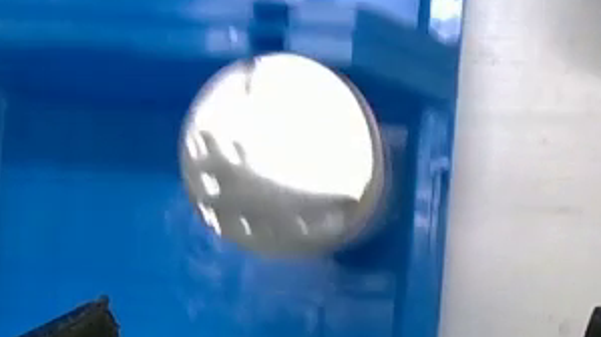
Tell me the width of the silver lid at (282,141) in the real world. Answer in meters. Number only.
0.058
